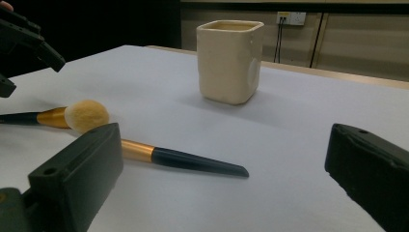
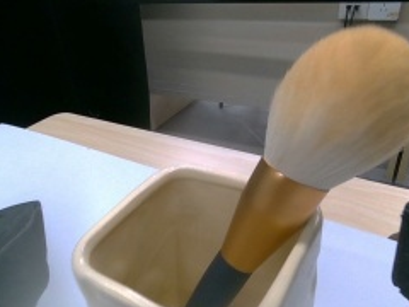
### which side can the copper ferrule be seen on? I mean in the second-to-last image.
left

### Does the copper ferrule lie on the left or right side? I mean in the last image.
right

